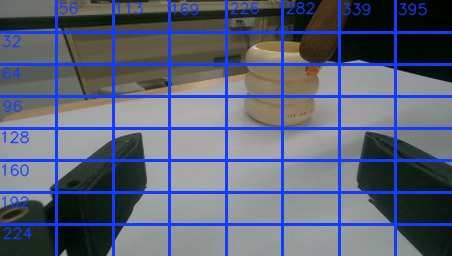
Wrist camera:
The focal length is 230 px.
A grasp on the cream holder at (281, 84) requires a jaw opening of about 9cm.
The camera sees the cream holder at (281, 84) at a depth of 29cm.
